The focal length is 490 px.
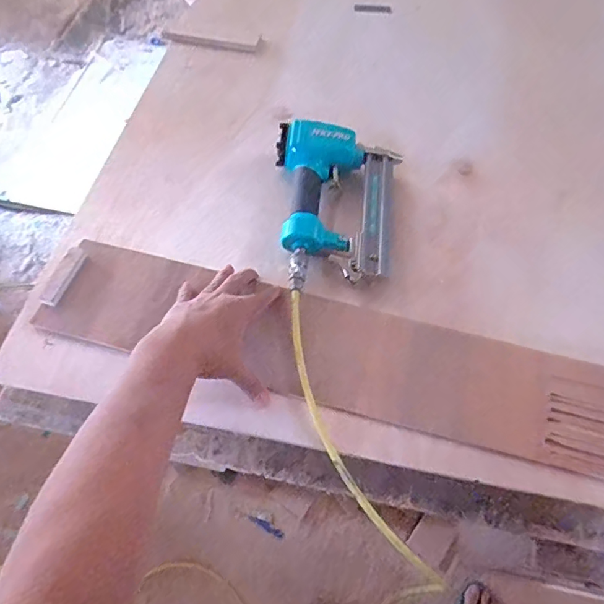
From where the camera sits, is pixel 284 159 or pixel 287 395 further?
pixel 284 159

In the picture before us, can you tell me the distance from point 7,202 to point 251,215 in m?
1.313

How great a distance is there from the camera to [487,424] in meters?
0.526

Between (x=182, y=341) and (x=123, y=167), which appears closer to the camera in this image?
(x=182, y=341)

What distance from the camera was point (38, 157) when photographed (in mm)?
1665

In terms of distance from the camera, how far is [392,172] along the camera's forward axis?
65.9cm

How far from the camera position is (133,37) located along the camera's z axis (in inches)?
74.78

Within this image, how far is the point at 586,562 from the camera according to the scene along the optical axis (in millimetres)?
534

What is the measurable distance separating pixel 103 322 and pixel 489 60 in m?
0.728

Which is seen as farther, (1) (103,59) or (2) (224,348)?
(1) (103,59)

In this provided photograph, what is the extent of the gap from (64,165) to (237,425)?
58.48 inches

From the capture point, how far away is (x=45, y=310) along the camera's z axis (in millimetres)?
563

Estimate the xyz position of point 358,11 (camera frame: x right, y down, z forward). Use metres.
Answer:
(0.099, -0.511, 0.854)

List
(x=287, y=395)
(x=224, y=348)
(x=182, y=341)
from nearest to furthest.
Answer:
(x=182, y=341), (x=224, y=348), (x=287, y=395)

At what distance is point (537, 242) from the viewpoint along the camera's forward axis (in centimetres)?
64.4

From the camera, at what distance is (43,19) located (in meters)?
1.853

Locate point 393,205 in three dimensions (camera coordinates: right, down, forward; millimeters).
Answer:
(121, -128, 644)

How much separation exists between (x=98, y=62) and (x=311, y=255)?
5.548 feet

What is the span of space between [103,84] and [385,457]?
1.832 meters

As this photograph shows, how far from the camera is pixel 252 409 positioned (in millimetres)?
530

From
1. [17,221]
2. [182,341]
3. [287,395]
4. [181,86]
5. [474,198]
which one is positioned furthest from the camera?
[17,221]

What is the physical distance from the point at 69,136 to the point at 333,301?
1539 mm

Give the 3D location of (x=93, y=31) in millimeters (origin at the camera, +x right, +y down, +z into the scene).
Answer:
(-800, -1037, 1861)
